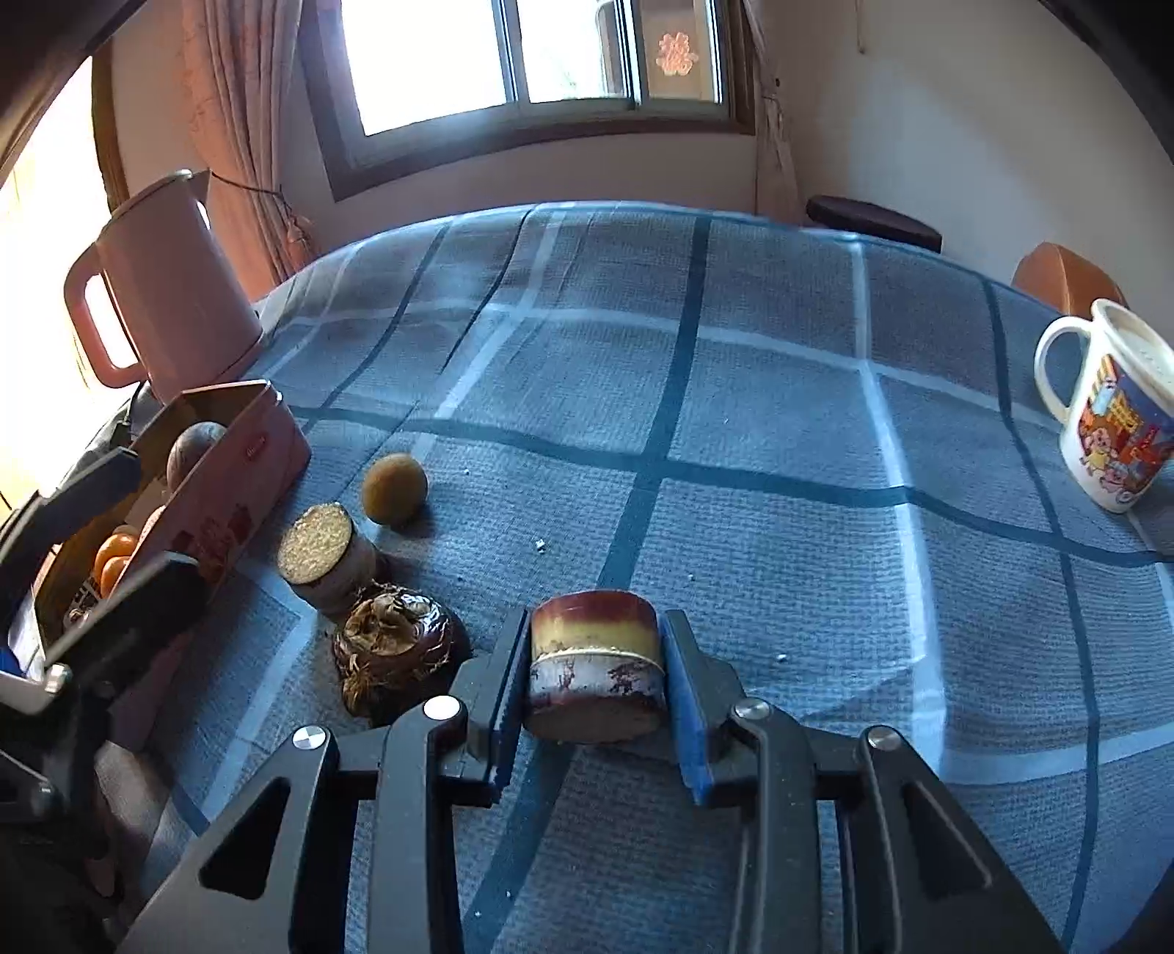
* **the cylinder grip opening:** 3.1 centimetres
